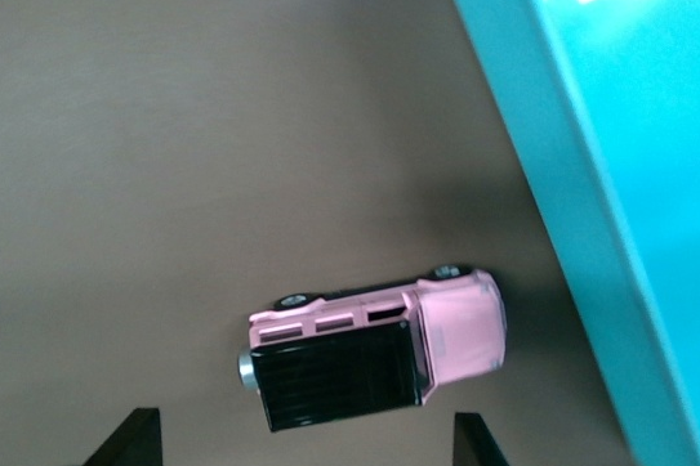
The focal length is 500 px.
Tell me how far into the scene the teal bin at (612,37) sits, measured from the camera. Give it in millimeters. Roughly is fine. Format: JSON

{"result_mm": 240}

To pick up the pink jeep toy at (348,353), how wide is it across, in millimeters? Roughly is fine. Format: JSON

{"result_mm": 59}

i need the depth for the pink jeep toy at (348,353)
Give it in millimeters. Roughly is fine. Format: JSON

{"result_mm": 228}

